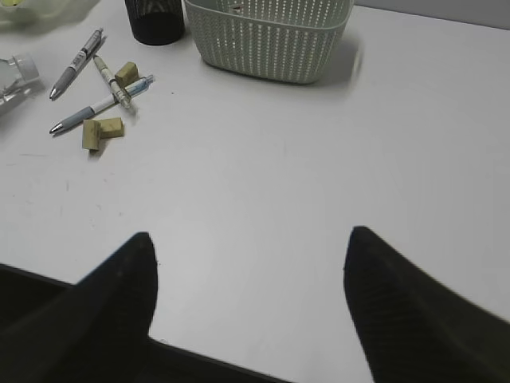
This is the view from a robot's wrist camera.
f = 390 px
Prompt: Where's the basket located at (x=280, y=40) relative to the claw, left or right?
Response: right

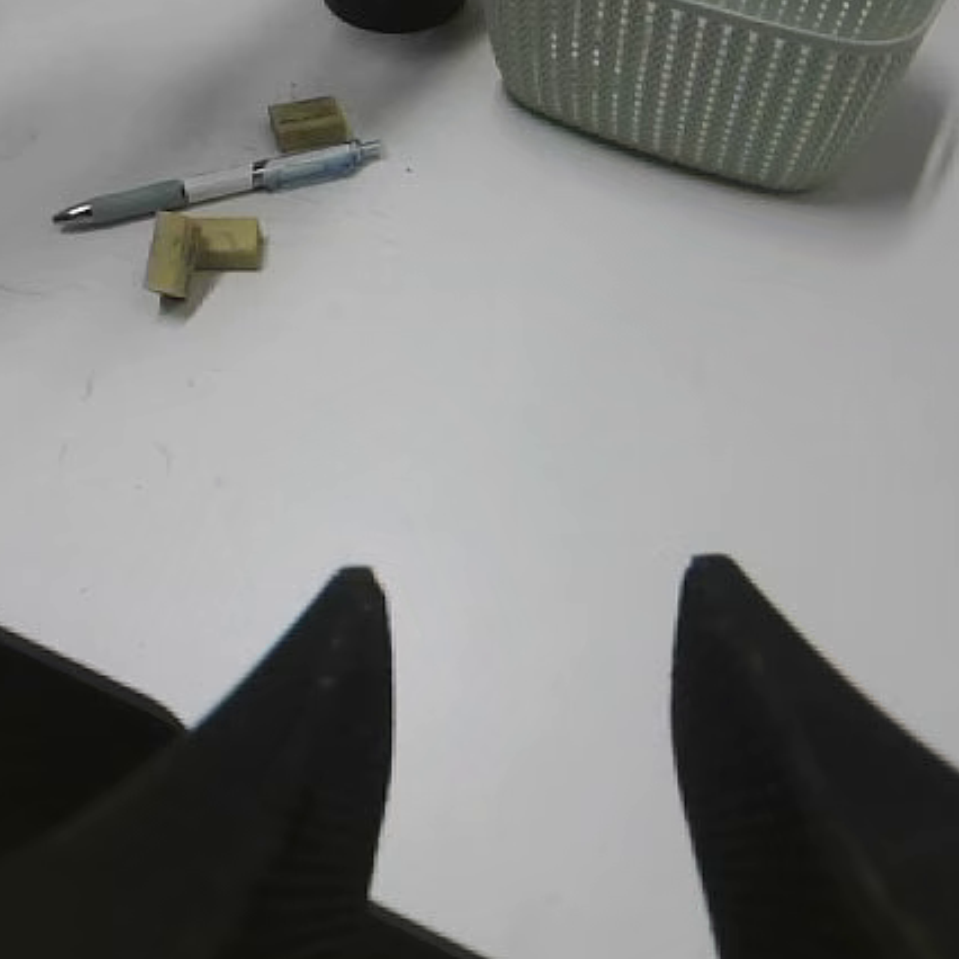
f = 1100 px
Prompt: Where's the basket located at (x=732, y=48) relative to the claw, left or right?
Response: right

